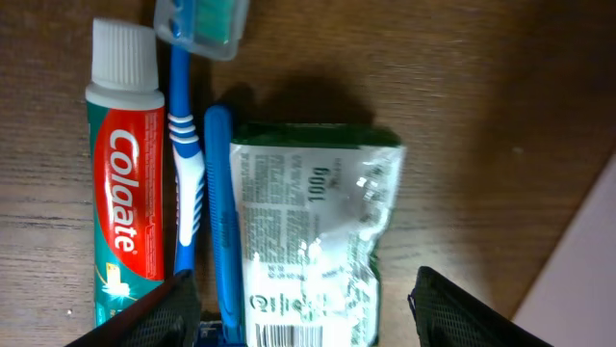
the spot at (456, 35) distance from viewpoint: 11.2 centimetres
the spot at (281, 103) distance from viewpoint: 11.6 centimetres
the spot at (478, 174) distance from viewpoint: 13.3 centimetres
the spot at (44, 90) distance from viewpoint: 10.8 centimetres
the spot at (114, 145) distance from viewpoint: 9.5 centimetres
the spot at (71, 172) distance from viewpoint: 12.0 centimetres
